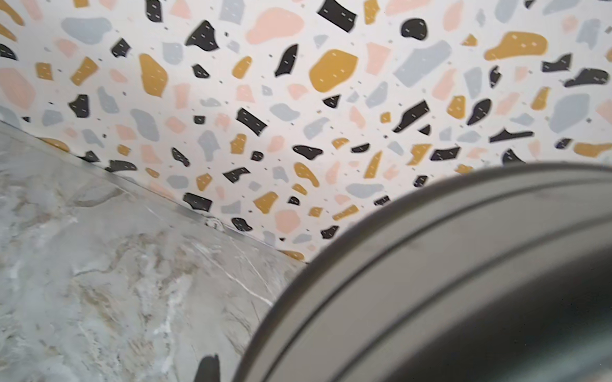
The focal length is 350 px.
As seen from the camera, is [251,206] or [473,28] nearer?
[473,28]

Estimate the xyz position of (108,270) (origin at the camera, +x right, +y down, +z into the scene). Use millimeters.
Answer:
(-275, 104, 445)

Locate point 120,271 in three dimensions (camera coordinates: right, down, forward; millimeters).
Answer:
(-264, 107, 457)

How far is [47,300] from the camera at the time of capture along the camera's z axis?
0.372 meters

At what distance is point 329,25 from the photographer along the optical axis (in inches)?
18.17

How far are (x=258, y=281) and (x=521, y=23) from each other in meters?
0.515

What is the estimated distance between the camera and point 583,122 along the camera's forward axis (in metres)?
0.619

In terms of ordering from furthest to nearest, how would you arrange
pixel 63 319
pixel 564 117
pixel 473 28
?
pixel 564 117, pixel 473 28, pixel 63 319

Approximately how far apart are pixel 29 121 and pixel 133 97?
18.1cm

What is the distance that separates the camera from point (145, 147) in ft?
1.776

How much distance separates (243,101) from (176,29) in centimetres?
13.4

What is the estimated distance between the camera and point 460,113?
580mm

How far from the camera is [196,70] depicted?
0.470 m

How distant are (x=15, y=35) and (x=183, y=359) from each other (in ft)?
1.536

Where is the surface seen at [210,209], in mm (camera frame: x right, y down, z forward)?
(-188, 33, 650)

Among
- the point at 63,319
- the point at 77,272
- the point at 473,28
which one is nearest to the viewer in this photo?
the point at 63,319

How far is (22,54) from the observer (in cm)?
41.2

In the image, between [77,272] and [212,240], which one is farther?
[212,240]

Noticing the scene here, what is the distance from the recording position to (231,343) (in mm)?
518

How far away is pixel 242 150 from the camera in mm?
574

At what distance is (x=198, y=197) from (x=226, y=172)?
3.20 inches

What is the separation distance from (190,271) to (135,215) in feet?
0.401

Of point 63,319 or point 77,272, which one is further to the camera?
point 77,272
